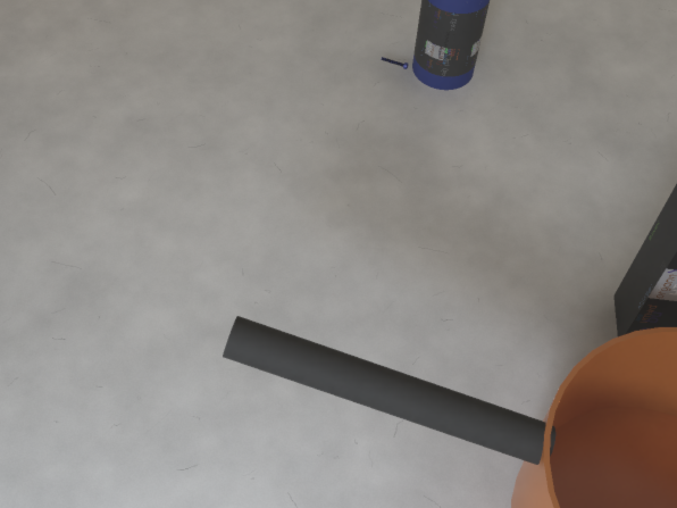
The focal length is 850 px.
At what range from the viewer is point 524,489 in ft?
1.545

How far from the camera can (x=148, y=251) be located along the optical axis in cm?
60.2

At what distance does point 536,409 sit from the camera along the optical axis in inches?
21.44

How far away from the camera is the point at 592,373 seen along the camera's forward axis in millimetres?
484

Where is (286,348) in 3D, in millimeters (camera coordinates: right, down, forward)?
(-26, 47, 427)

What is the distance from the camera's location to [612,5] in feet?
2.553

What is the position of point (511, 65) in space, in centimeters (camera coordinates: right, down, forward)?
(14.9, -16.2, 72.6)

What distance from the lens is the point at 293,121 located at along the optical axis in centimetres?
67.9

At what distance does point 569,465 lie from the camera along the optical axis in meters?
0.520

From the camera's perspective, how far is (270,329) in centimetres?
43.3

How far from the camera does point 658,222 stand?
1.703ft

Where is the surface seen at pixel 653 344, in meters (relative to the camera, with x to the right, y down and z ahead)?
(0.177, 0.051, 0.481)
